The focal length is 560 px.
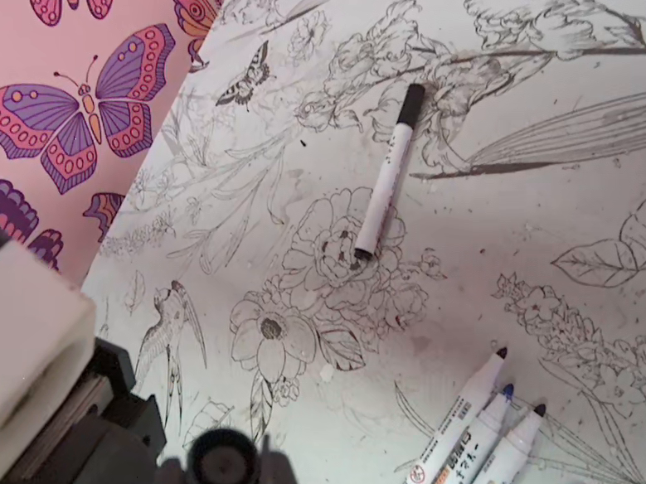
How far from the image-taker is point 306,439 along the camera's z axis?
40.5 centimetres

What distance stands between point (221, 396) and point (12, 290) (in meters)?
0.39

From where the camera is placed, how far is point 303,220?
1.576 feet

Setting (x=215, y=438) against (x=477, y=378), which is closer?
(x=215, y=438)

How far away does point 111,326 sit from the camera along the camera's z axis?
23.23 inches

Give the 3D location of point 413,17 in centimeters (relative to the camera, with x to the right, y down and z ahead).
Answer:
(7.4, -18.4, 49.1)

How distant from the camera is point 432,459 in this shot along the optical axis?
34.0 cm

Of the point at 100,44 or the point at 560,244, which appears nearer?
the point at 560,244

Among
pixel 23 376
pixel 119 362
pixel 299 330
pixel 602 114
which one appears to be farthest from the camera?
pixel 299 330

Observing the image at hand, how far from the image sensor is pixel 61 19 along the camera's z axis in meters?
0.64

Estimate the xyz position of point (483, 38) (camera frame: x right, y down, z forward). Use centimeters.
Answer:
(11.7, -14.6, 43.9)

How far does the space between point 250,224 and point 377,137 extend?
13.9 cm

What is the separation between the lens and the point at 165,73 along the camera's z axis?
754 millimetres

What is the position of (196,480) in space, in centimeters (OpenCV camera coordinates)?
(-1.9, 3.2, 8.4)

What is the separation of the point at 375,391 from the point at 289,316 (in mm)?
94

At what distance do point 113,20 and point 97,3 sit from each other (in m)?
0.03

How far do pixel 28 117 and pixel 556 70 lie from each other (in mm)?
575

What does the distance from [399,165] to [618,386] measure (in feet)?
0.61

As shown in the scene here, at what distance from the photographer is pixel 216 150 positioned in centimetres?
59.7

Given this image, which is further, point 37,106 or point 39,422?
point 37,106

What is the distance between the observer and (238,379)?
0.46 m

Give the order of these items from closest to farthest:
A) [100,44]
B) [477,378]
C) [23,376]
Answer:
[23,376]
[477,378]
[100,44]

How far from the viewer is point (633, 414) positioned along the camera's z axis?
0.31m
